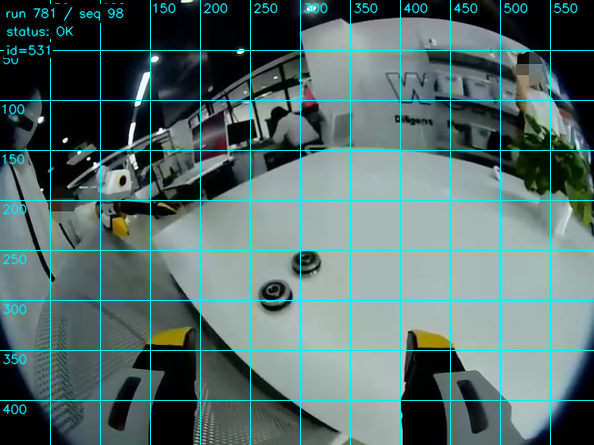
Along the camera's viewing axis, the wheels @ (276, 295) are 23.3 cm out.
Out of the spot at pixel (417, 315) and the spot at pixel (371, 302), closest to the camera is the spot at pixel (417, 315).
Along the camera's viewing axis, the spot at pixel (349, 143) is 199.0 cm out.
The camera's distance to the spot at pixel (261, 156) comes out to 217.9 cm.
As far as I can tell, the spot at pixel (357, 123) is 213.7 cm from the camera.
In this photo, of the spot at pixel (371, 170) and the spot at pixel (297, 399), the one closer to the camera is the spot at pixel (297, 399).
